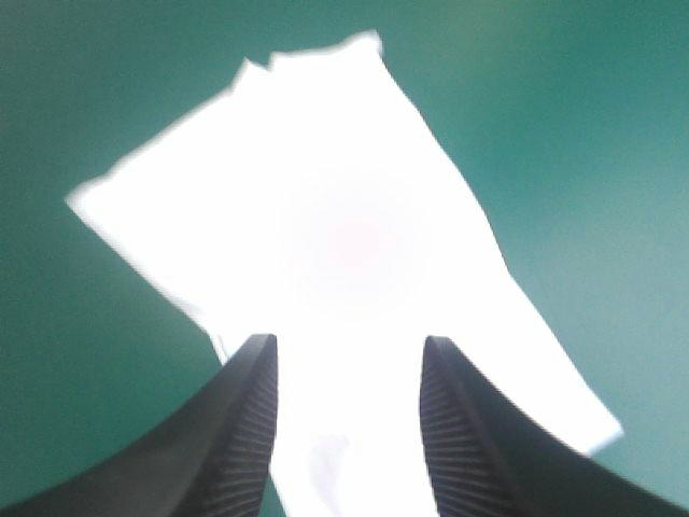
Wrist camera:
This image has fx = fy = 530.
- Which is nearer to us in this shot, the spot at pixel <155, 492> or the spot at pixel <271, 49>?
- The spot at pixel <155, 492>.
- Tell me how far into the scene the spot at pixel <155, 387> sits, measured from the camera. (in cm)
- 30.7 cm.
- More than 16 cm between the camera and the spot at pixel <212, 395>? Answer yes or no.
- No.
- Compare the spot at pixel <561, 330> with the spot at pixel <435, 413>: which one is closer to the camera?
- The spot at pixel <435, 413>.
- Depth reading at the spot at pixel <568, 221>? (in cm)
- 26.9 cm.
